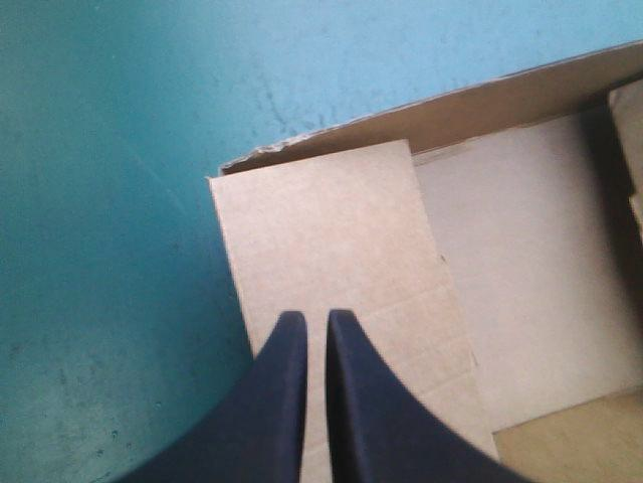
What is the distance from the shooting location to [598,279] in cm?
31.4

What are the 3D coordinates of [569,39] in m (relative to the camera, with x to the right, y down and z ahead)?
(0.165, -0.116, 0.330)

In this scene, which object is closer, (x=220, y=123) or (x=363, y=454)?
(x=363, y=454)

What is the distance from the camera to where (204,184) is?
31.6 cm

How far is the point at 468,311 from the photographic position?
31.0 cm

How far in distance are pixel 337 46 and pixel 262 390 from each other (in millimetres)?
283

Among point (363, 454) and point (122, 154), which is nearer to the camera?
point (363, 454)

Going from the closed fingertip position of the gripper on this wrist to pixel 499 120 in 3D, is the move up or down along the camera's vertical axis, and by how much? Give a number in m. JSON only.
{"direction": "up", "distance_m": 0.086}

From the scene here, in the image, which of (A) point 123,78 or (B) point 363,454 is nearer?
(B) point 363,454

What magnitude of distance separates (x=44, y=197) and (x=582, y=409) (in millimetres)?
354

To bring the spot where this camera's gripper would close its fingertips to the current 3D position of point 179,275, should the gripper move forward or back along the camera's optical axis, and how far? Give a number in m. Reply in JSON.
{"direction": "forward", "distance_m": 0.190}

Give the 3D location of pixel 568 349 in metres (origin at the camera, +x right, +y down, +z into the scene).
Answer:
(0.154, 0.082, 0.309)

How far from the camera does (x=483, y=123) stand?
0.275 metres

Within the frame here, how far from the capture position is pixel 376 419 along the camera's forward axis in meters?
0.073

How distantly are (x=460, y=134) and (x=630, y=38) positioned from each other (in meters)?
0.147

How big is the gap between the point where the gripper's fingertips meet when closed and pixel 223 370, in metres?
0.205

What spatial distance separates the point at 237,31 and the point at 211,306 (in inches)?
7.01

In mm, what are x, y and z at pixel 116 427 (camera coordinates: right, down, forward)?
(-121, 127, 302)

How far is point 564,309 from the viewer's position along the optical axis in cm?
31.2

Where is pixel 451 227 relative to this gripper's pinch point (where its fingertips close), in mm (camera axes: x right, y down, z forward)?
(84, -24, 196)

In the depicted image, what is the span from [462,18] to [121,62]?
0.735 feet

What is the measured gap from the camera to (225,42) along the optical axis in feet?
1.067

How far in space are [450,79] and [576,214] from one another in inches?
4.63

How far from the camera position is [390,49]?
327 millimetres

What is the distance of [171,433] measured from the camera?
30.2 centimetres
